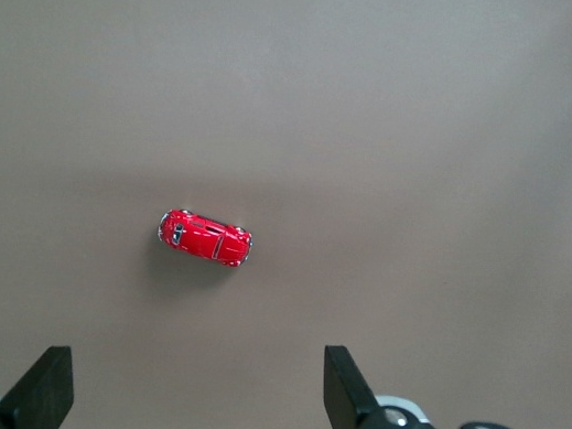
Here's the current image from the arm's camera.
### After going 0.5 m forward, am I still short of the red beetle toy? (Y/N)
N

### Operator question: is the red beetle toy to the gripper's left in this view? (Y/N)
Y

